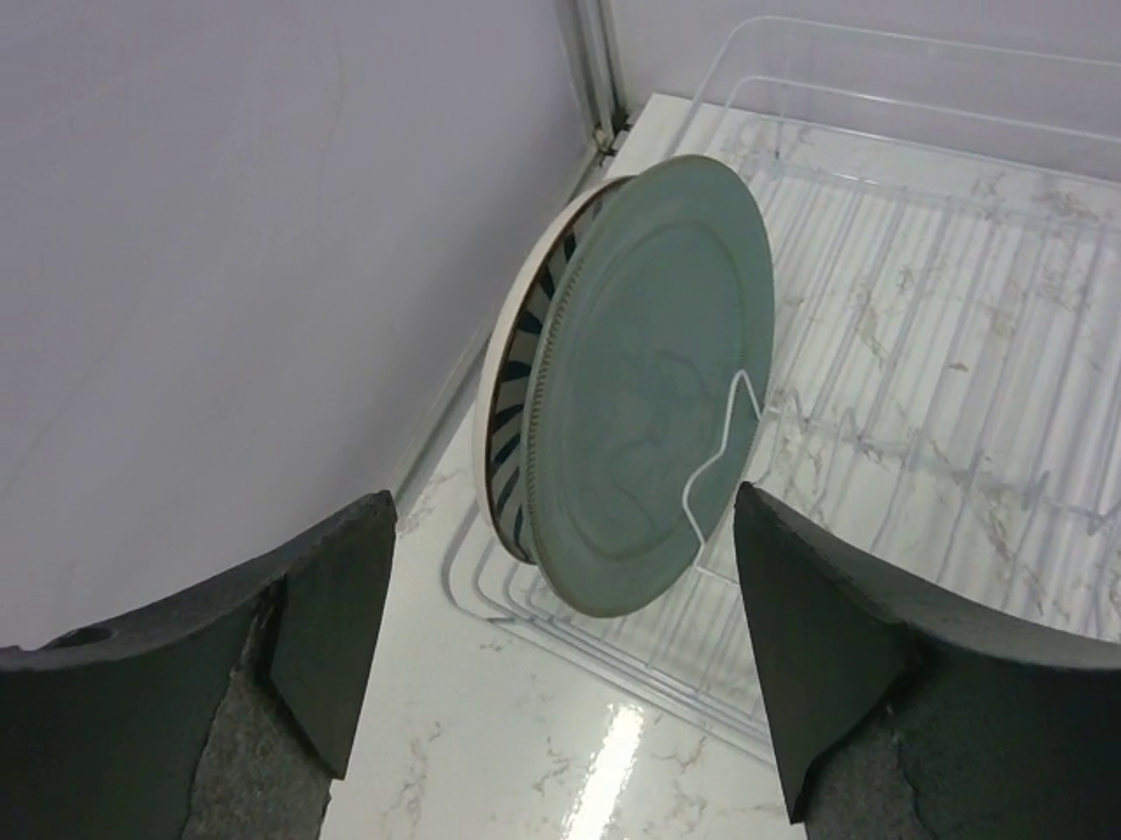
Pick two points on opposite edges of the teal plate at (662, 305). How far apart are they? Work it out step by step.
Real size ≈ 20.7 cm
Opposite edges: (569, 602), (721, 164)
Size in the image = √((721 - 569)² + (602 - 164)²) = 464 px
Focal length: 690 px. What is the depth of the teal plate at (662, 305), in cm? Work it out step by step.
Distance from the camera = focal length × real size / size in the image = 690 × 20.7 / 464 = 30.8 cm
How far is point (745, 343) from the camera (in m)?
0.392
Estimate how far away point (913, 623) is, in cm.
7.7
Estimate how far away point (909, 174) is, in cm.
49.5
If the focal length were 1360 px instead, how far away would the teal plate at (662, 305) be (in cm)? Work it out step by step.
Distance from the camera = focal length × real size / size in the image = 1360 × 20.7 / 464 = 60.7 cm
